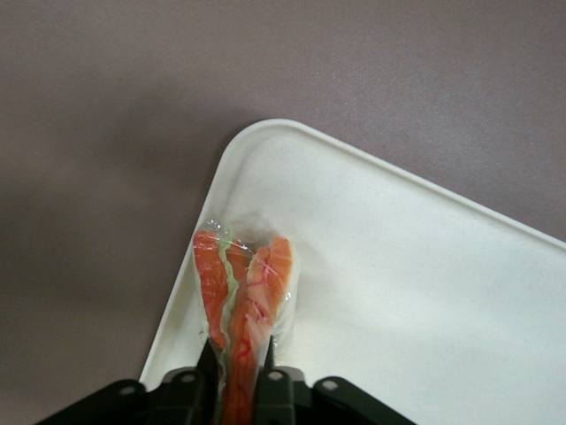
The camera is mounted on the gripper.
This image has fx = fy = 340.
Of the cream-beige tray at (398, 266) and the sandwich at (243, 284), nearest the camera position is the sandwich.
The camera's distance to pixel (258, 320) comes out to 5.7 inches.
From where the picture was taken, pixel (74, 28) is about 7.3 inches away.
From the camera's viewpoint, the farther of pixel (227, 297) and pixel (401, 81) is pixel (401, 81).
Comparing how far pixel (260, 258) and pixel (528, 305) are from the camera, the farther is pixel (528, 305).
The estimated depth of pixel (197, 283) from the camera is 6.8 inches.
